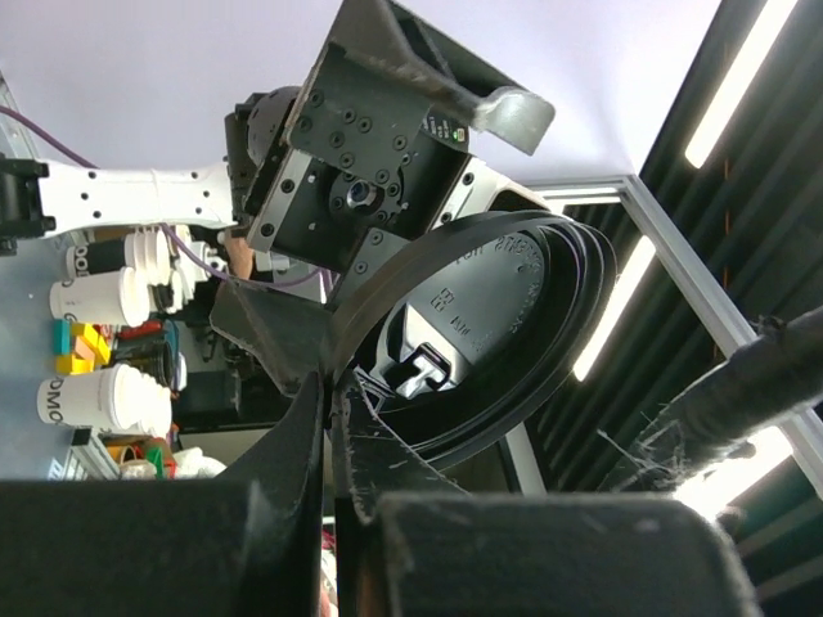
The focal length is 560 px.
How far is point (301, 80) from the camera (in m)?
0.764
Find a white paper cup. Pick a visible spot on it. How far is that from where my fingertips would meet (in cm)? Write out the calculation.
Where the fingertips would meet: at (330, 381), depth ~ 14.9 cm
White paper cup: at (99, 298), depth ~ 81.0 cm
Forward = object depth - fingertip depth = 81.0 - 14.9 = 66.1 cm
Right of the fingertips ~ -33.8 cm
Down from the fingertips ~ -3.4 cm
Total distance = sqrt(forward**2 + right**2 + down**2) = sqrt(66.1**2 + (-33.8)**2 + (-3.4)**2) = 74.3 cm
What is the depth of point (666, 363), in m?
2.929
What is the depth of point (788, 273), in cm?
233.9
